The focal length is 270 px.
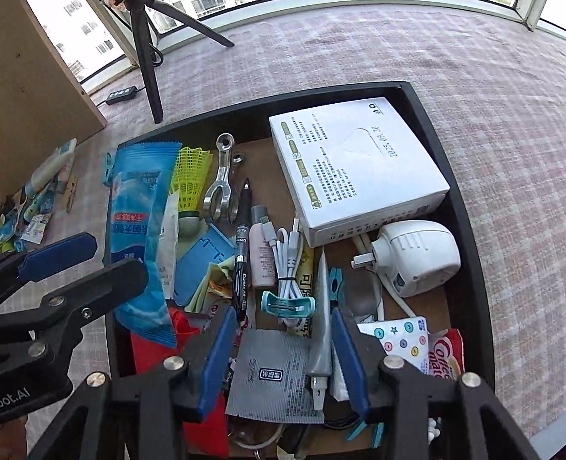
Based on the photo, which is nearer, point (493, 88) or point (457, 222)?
point (457, 222)

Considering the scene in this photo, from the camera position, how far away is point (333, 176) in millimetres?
196

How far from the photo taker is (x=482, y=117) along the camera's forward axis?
26.3cm

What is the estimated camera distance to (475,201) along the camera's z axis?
0.23 meters

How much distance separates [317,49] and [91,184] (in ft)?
1.23

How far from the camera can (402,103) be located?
0.756ft

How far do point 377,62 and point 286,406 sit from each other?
401mm

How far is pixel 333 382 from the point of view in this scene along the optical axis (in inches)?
6.40

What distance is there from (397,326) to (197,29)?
428 millimetres

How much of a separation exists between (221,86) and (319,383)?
1.170 feet

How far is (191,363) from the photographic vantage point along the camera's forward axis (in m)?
0.08

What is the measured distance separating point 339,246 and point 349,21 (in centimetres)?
38.0

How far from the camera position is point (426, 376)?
0.07 m

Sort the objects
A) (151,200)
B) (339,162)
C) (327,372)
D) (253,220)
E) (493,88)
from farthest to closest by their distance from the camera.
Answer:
(493,88) → (253,220) → (339,162) → (327,372) → (151,200)

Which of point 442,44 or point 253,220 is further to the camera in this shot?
point 442,44

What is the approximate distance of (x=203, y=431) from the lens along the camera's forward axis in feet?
0.50

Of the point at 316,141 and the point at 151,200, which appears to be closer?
the point at 151,200

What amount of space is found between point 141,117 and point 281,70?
0.686 ft

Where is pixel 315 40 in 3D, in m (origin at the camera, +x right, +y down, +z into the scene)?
(0.049, -0.284, 0.333)

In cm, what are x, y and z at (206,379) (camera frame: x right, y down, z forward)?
(-2.3, 4.5, 7.2)

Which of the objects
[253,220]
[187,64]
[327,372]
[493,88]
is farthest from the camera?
[187,64]

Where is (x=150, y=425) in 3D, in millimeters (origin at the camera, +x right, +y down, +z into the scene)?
(-32, 47, 48)

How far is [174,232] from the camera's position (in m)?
0.21
